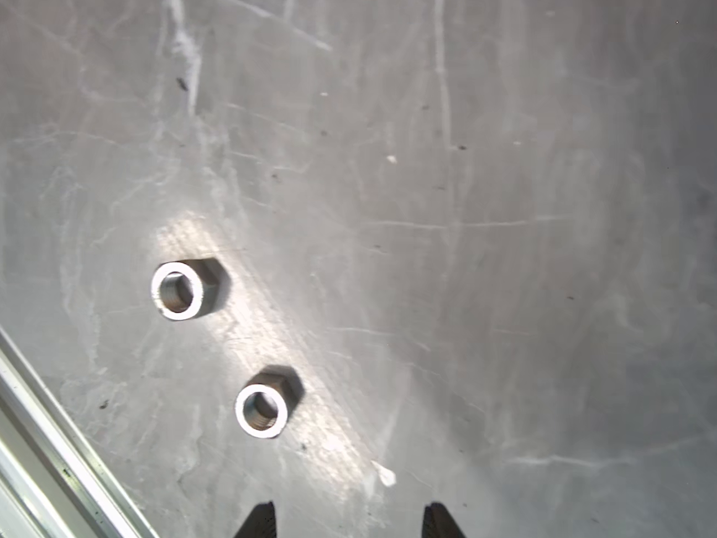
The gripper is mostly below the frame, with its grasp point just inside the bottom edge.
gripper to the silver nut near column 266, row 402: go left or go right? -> Left.
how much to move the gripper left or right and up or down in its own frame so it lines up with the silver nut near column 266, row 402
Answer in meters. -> 0.036 m left, then 0.024 m down.
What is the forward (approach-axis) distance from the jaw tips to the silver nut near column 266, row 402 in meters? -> 0.073 m.
